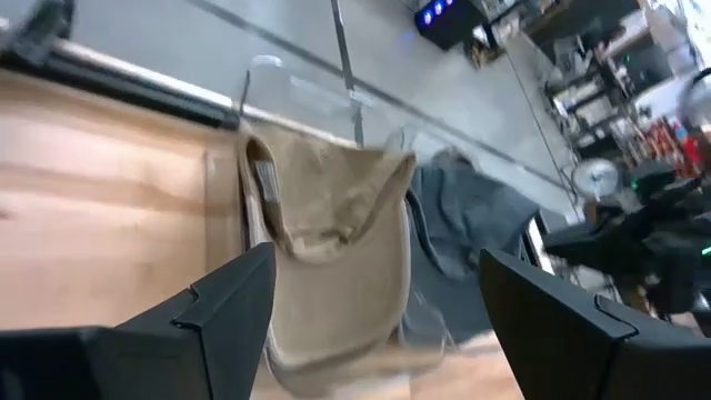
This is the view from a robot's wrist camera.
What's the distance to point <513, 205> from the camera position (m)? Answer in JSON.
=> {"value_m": 0.449}
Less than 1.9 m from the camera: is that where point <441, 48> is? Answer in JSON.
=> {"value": false}
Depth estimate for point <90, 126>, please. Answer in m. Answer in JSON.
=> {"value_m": 0.288}
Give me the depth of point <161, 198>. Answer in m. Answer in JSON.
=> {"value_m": 0.303}
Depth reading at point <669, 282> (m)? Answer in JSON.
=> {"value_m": 0.314}
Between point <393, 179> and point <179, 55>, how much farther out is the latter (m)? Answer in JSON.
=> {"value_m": 1.157}
